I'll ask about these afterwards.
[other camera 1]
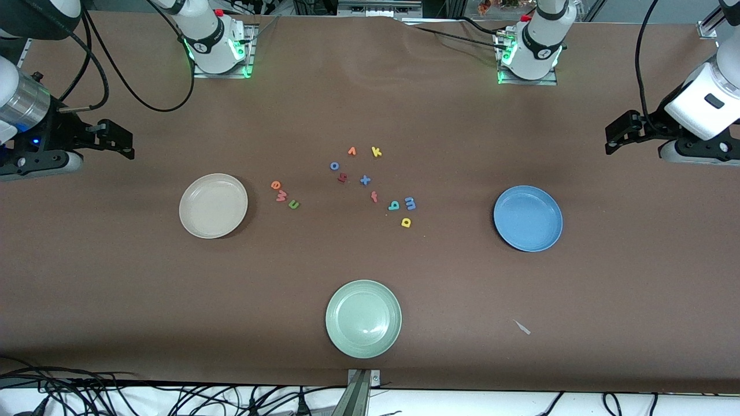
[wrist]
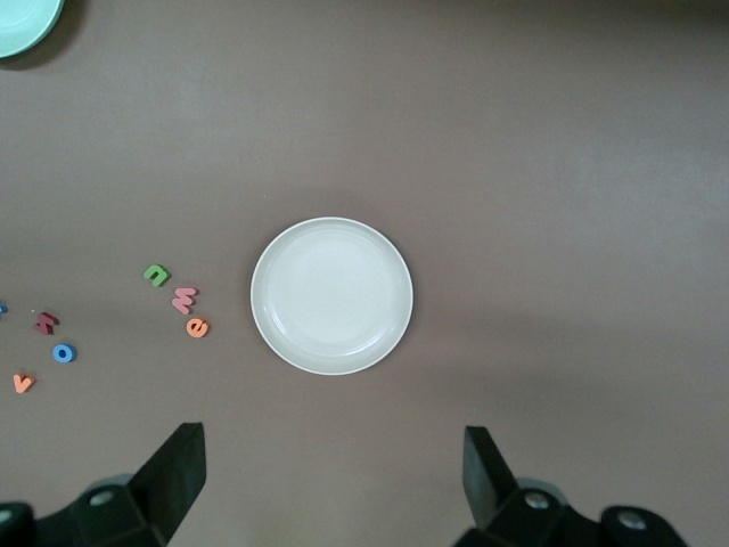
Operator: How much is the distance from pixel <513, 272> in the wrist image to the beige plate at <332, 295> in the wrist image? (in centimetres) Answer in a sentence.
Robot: The actual distance between pixel <513, 272> in the wrist image and the beige plate at <332, 295> in the wrist image is close to 23.2 centimetres.
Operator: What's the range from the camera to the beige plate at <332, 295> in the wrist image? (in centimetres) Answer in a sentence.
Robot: The beige plate at <332, 295> in the wrist image appears at a camera distance of 56.1 centimetres.
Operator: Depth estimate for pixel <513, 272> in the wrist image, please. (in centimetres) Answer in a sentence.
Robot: Pixel <513, 272> in the wrist image sits 56.0 centimetres from the camera.
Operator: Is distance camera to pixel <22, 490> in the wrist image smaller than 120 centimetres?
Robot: Yes.
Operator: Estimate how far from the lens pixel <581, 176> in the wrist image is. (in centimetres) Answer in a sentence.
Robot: The estimated depth of pixel <581, 176> in the wrist image from the camera is 53.9 centimetres.
